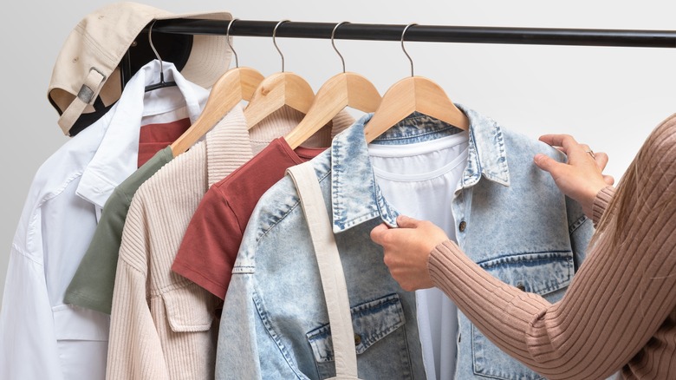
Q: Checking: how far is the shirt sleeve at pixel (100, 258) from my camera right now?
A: 6.5 feet.
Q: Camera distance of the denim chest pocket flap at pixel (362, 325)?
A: 6.2 feet.
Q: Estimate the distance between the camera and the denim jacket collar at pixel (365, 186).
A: 6.1 feet.
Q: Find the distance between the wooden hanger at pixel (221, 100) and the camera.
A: 6.9 feet.
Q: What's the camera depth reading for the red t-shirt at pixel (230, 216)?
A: 6.2 feet.
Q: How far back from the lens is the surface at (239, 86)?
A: 6.9 feet.
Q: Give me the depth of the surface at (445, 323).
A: 6.4 feet.
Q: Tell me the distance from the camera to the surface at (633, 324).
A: 4.8 feet.
